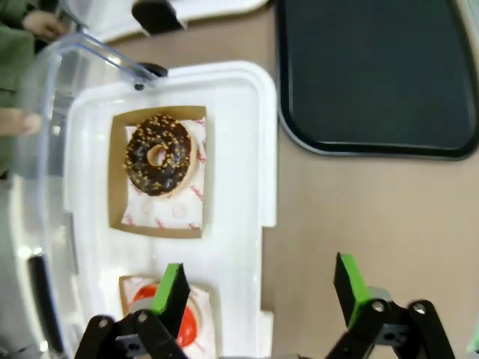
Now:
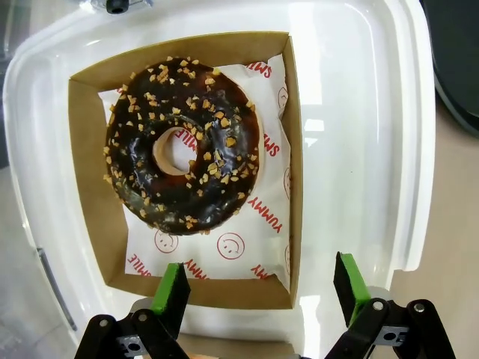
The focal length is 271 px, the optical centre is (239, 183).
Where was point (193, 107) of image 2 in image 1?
[165, 135]
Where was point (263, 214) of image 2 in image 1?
[197, 193]
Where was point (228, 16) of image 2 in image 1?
[189, 96]
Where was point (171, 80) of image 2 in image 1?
[158, 124]
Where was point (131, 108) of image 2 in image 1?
[140, 134]
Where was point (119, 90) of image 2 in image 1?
[136, 126]
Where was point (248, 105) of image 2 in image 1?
[187, 136]
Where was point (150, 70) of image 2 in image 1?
[151, 119]
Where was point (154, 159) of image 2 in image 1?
[147, 158]
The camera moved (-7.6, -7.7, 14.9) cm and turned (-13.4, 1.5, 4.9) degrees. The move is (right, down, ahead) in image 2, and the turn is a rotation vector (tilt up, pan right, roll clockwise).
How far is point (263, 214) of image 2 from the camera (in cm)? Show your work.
In image 1: (197, 193)
Lens distortion: small
With the camera's turn undone = (197, 193) rotated by (13.4, -1.5, -4.9) degrees = (187, 133)
Disparity in y = 133 - 214 = -81 px
Pixels from centre = 133 - 183 = -50 px
Depth = (focal length * move down - pixels from centre * move ahead) / disparity = (271 * (-7.7) - (-50) * 14.9) / (-81) = (-2086.7 - (-745)) / (-81) = -1341.7 / (-81) = 16.6 cm
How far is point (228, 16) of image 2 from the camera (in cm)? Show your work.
In image 1: (189, 96)
Lens distortion: too large to triangulate
Estimated depth: about 13.5 cm
